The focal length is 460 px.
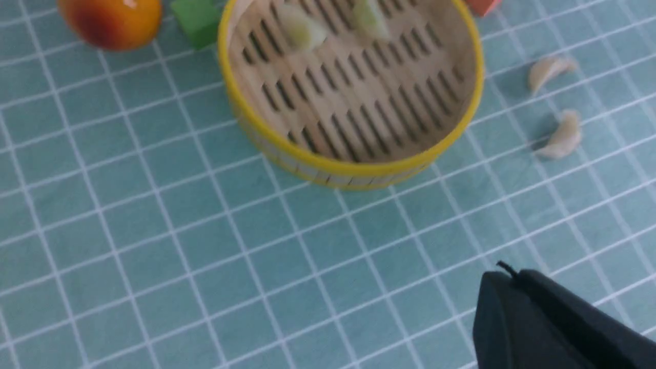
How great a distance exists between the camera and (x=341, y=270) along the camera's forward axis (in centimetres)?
39.6

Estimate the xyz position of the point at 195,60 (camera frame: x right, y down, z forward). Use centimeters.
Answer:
(-12.6, -12.1, 43.1)

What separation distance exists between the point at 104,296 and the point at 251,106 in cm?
19.3

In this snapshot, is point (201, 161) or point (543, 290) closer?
point (543, 290)

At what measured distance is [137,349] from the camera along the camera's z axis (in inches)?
14.25

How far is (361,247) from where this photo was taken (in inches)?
15.88

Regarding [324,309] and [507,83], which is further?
[507,83]

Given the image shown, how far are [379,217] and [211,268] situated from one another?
151 mm

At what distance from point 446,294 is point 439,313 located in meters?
0.018

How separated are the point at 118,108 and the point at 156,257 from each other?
0.137 metres

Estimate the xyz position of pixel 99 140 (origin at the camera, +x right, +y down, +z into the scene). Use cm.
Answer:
(-19.9, -4.3, 40.1)

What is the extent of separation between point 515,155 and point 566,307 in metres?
0.378

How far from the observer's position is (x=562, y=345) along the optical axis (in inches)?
3.41

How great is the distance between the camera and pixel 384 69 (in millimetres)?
418

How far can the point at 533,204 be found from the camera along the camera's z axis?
434mm

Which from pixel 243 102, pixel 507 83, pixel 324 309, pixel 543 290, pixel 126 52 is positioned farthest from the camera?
pixel 507 83

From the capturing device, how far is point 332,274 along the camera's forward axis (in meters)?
0.395

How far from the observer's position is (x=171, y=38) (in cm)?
43.3

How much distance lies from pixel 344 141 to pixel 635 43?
1.169ft

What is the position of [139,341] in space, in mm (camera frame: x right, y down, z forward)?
(-150, 118, 363)

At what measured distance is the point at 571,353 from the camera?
0.085m

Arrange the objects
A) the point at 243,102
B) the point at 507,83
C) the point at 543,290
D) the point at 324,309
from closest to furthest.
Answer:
the point at 543,290 → the point at 243,102 → the point at 324,309 → the point at 507,83
